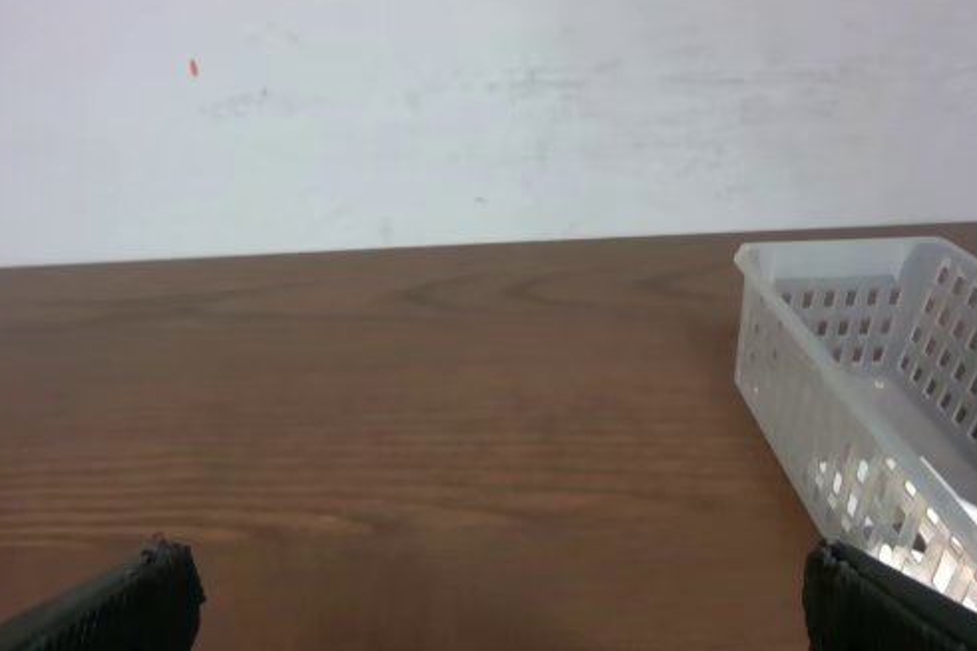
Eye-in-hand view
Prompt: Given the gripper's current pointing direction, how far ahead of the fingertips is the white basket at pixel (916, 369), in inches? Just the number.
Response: 10.9

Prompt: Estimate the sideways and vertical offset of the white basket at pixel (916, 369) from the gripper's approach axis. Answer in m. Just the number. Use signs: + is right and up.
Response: 0.258, -0.110

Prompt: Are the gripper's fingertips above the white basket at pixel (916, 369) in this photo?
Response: no

